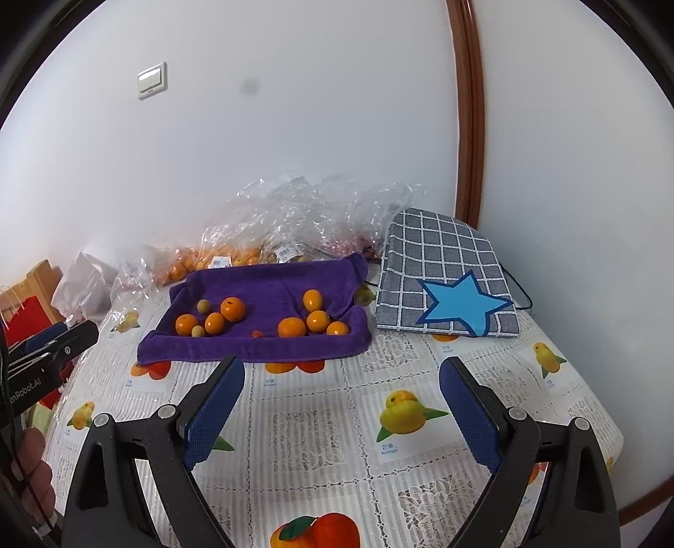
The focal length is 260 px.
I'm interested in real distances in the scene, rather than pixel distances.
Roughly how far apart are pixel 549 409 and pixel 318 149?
675 millimetres

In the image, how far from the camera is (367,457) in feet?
0.74

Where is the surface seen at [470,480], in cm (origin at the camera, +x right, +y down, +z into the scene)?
(13.0, 19.7, 18.4)

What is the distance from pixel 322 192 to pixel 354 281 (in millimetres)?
176

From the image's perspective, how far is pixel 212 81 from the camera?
1.372ft

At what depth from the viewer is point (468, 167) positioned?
1.932 feet

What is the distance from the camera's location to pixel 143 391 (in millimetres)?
280

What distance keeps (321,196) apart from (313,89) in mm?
296

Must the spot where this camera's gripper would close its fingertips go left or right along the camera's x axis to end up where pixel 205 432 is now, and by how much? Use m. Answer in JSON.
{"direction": "left", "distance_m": 0.047}

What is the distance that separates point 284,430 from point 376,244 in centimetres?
37.7

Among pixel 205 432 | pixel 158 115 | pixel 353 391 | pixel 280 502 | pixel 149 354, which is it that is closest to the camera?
pixel 205 432

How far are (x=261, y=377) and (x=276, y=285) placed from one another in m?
0.21

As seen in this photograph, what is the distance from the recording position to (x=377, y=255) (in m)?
0.52

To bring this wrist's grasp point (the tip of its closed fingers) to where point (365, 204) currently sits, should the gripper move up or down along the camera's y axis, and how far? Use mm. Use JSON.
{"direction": "up", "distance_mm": 193}

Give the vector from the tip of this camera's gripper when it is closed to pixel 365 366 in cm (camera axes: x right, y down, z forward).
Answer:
(2.9, 6.9, 20.4)

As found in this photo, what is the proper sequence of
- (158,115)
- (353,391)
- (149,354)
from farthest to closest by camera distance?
(158,115) → (149,354) → (353,391)

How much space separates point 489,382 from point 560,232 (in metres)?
0.35

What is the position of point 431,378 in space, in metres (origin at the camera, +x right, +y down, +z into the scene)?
(0.115, 0.118, 0.306)

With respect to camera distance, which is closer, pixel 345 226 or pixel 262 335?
pixel 262 335

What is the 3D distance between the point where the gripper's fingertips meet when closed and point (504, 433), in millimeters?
87

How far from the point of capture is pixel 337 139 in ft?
1.82

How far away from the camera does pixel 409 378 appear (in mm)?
310

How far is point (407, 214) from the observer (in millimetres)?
549

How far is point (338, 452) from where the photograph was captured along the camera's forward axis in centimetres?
23.2

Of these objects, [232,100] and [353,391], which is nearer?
[353,391]

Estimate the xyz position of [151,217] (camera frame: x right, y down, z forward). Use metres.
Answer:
(-0.526, -0.192, 0.560)

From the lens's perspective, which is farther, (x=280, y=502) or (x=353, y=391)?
(x=353, y=391)
